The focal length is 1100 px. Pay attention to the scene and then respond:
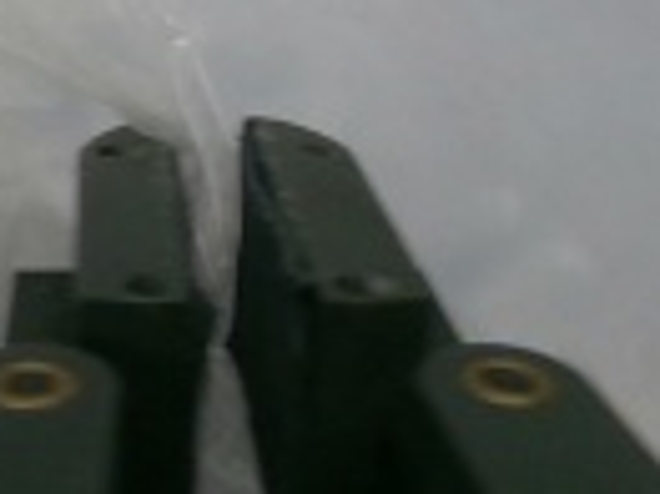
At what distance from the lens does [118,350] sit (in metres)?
0.078

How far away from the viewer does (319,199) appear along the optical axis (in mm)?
91

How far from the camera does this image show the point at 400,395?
77mm

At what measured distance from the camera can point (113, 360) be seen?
7.8 centimetres

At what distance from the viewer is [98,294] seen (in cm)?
7.8

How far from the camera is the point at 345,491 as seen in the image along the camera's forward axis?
8.0 centimetres
